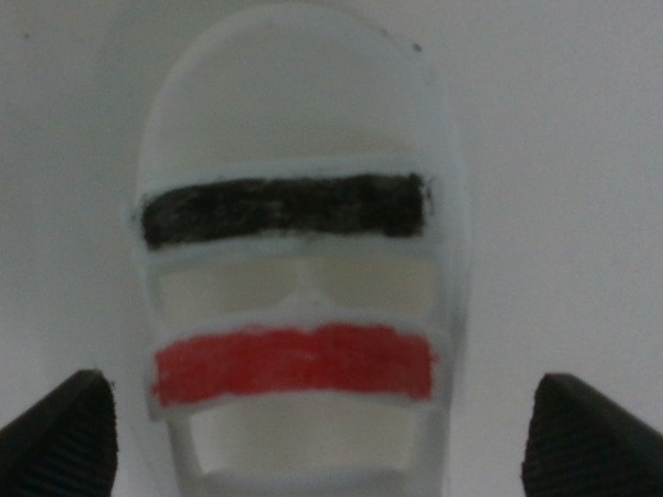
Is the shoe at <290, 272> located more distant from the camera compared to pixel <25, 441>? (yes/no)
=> yes
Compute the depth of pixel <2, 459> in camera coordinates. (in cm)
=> around 8.3 cm
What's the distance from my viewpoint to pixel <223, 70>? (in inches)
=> around 5.2 in
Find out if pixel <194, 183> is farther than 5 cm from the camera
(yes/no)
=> yes
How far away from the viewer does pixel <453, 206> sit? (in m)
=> around 0.142 m
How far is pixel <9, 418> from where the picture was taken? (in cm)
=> around 16.6 cm
